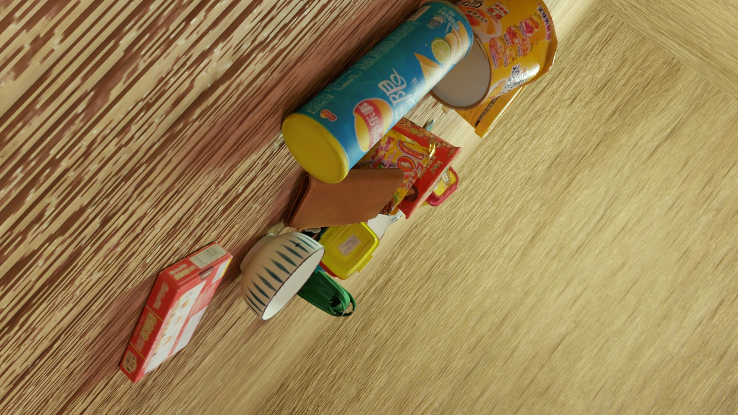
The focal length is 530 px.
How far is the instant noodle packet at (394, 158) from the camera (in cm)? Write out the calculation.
Endpoints: (435, 142), (380, 212)
True size ≈ 12.1 cm
Size in the image = √((435 - 380)² + (212 - 142)²) = 89 px
Distance from the camera = focal length · true size / size in the image = 530 · 12.1 / 89 = 72.1 cm
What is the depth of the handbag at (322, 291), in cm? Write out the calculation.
Endpoints: (307, 279), (352, 314)
True size ≈ 11.8 cm
Size in the image = √((352 - 307)² + (314 - 279)²) = 57 px
Distance from the camera = focal length · true size / size in the image = 530 · 11.8 / 57 = 109.7 cm
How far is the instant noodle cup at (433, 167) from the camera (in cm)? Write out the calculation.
Endpoints: (457, 146), (405, 218)
True size ≈ 13.6 cm
Size in the image = √((457 - 405)² + (218 - 146)²) = 89 px
Distance from the camera = focal length · true size / size in the image = 530 · 13.6 / 89 = 81.0 cm
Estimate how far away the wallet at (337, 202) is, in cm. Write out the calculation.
Endpoints: (290, 204), (396, 190)
True size ≈ 13.3 cm
Size in the image = √((396 - 290)² + (204 - 190)²) = 107 px
Distance from the camera = focal length · true size / size in the image = 530 · 13.3 / 107 = 65.9 cm
